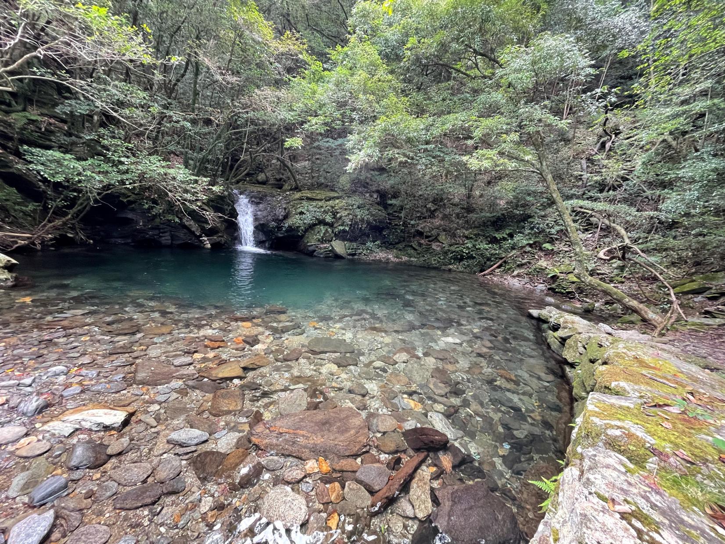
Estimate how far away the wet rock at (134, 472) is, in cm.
209.6
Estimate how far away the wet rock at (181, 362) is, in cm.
368.9
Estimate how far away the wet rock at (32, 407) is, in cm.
258.4
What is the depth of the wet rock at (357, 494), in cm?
213.5
